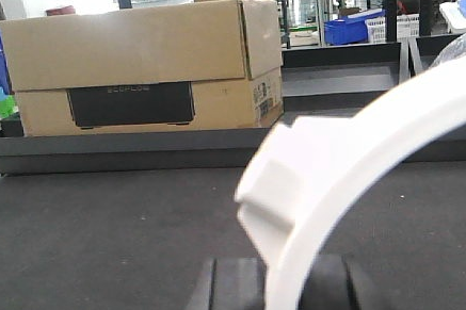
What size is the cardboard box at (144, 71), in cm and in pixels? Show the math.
True span ≈ 51.6 cm
Endpoints: (12, 82), (281, 60)
Span in pixels = sqrt((281 - 12)^2 + (82 - 60)^2) = 270 px
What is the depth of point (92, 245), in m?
0.78
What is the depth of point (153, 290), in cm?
66.1
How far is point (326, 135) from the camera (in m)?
0.09
